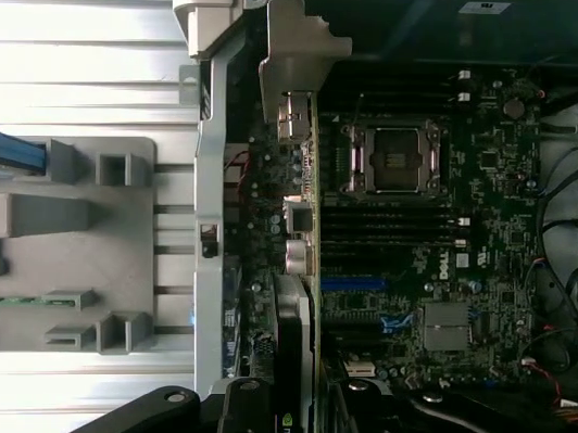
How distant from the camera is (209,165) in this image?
24.9 cm

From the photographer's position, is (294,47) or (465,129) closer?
(294,47)

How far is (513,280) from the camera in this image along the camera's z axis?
0.417 metres

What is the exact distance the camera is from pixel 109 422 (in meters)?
0.085

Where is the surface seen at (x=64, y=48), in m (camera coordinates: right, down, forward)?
(-0.218, -0.163, 0.408)

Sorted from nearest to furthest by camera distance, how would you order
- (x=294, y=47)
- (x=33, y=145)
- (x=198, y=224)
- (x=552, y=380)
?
(x=294, y=47), (x=198, y=224), (x=33, y=145), (x=552, y=380)

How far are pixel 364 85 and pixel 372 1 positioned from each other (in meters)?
0.130

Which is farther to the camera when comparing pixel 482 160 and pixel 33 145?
pixel 482 160

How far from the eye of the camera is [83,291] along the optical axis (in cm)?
40.1

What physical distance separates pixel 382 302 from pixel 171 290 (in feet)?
0.674

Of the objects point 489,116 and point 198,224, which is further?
point 489,116

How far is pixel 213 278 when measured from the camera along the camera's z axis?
0.250m

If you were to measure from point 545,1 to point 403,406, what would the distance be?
0.286 metres

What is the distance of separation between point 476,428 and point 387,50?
356 mm

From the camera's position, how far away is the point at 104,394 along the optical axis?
0.410 m

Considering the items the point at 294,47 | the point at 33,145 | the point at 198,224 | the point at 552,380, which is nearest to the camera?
the point at 294,47

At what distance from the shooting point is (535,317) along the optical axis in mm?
414

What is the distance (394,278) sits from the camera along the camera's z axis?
0.410 meters

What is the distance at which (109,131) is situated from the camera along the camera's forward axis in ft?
1.348

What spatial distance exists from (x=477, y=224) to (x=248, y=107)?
9.63 inches

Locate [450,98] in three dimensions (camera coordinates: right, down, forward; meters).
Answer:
(0.151, -0.111, 0.406)

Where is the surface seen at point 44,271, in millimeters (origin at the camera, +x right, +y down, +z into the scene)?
(-237, 54, 403)

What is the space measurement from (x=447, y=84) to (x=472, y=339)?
24.3 cm
